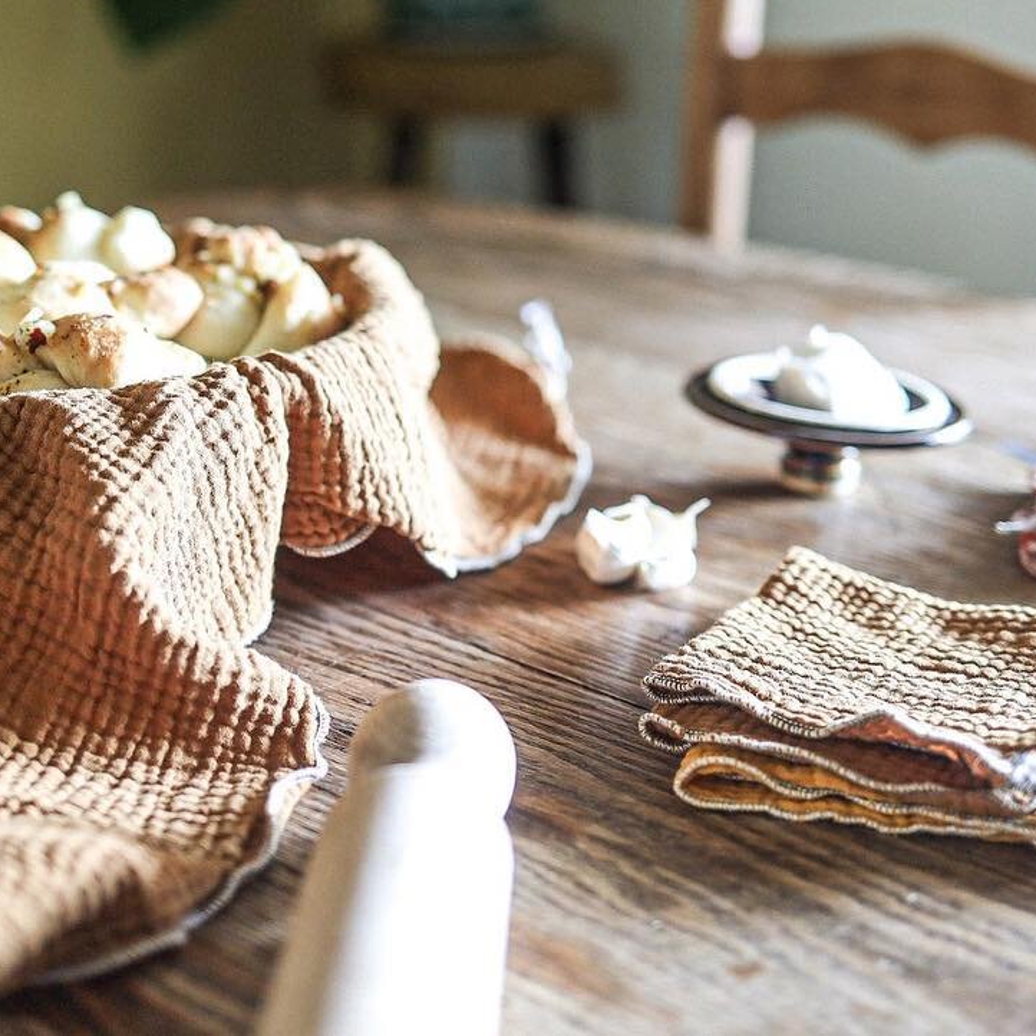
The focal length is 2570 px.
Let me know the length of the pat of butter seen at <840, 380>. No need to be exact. approximately 0.06 metres
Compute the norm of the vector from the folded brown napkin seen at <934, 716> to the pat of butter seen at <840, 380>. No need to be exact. approximately 0.24 metres
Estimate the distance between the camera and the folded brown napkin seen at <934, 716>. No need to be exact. approximately 0.80 metres
